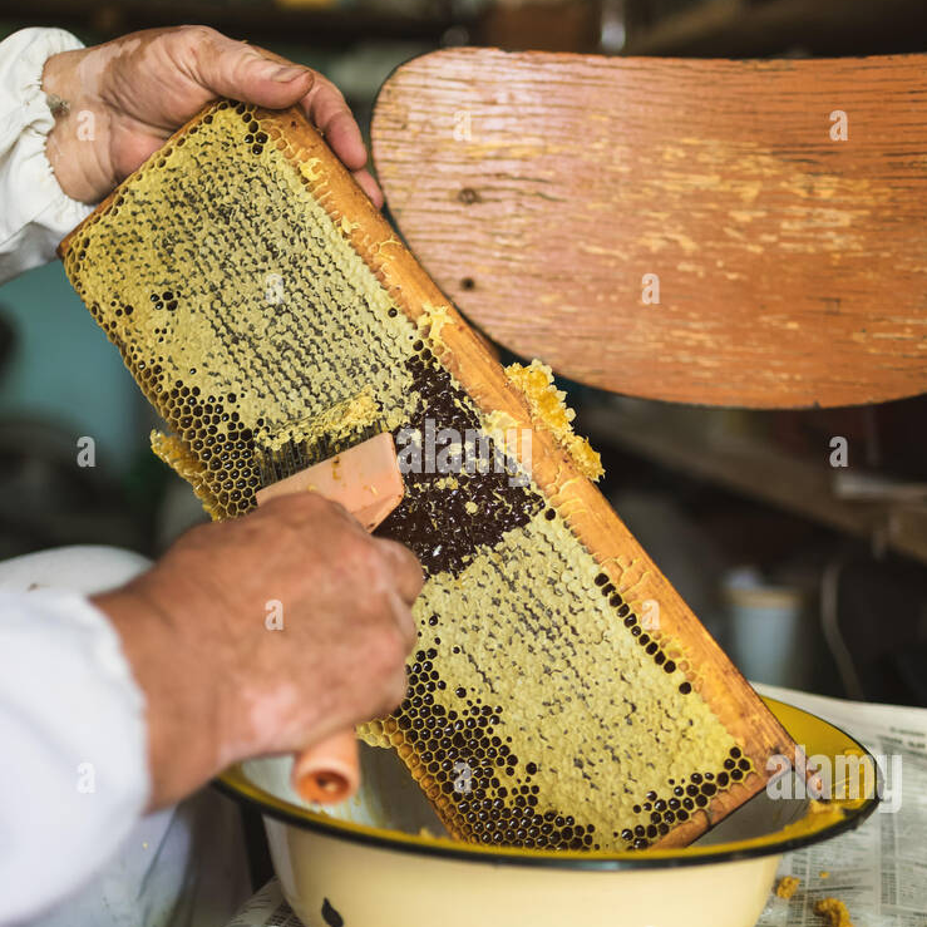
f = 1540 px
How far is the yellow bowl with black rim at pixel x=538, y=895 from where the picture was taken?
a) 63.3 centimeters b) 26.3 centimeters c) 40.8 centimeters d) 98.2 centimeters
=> a
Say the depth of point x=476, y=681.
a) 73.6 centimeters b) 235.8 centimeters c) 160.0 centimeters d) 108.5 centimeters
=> a
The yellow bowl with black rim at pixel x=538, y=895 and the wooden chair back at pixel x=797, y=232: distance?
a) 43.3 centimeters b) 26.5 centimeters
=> a
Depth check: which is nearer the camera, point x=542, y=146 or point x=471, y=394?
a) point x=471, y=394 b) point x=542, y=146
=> a
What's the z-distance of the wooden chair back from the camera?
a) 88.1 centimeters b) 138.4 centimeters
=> a
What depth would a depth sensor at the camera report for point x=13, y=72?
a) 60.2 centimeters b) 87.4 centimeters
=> b
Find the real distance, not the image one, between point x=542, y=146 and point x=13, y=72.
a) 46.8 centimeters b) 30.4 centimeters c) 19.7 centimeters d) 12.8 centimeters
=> b
